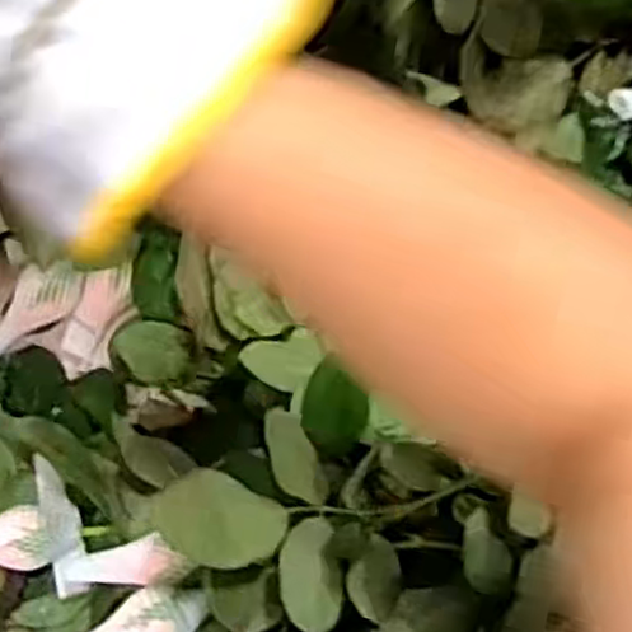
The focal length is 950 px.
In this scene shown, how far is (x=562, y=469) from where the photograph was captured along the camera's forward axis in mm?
261

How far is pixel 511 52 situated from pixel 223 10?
1.179 feet

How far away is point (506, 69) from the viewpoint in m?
0.610

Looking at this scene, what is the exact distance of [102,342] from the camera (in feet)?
1.942

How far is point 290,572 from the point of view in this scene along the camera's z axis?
1.349 feet

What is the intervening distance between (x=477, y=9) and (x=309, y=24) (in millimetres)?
311

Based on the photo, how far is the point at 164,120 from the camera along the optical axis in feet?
0.896

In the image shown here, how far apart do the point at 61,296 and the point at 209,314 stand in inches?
3.72

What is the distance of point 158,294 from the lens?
58.2 centimetres

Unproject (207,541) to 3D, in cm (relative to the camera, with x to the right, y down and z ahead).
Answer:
(-4.7, 9.7, 39.5)

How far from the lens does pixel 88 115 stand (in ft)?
0.901

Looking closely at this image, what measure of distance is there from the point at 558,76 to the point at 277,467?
310mm

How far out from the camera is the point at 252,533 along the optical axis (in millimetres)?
410

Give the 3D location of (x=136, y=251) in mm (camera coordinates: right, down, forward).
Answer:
(-108, -37, 573)

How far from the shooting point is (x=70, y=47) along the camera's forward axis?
0.274 meters

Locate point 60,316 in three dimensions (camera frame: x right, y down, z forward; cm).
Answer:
(-15.9, 0.1, 58.6)

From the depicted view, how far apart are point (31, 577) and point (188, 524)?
178mm
